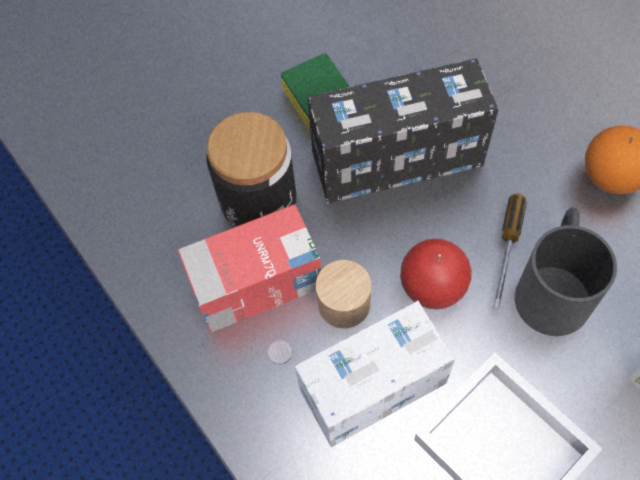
The image puts the cylinder at pixel 343,293 at a depth of 30 inches.
Between the screwdriver at pixel 510,236 and the tray at pixel 504,431, the distance is 8 inches.
The depth of the screwdriver at pixel 510,236 is 32 inches.
The camera depth at the tray at pixel 504,431 is 29 inches.
The mug at pixel 567,273 has a depth from the camera of 32 inches.
In camera coordinates, the spot at 269,311 has a depth of 32 inches.
The range from the camera to the spot at 312,67 is 36 inches.
The distance from the camera to the spot at 533,329 is 31 inches.
